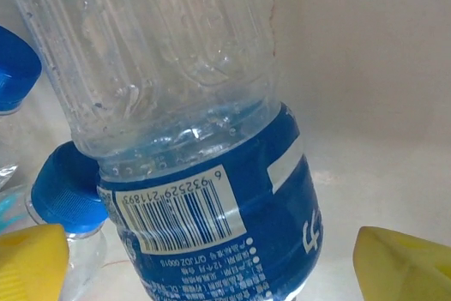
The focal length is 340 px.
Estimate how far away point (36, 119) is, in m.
0.15
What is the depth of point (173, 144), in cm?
8.2
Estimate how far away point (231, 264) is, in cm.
8.2
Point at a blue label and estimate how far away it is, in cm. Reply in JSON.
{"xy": [220, 235], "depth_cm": 7.9}
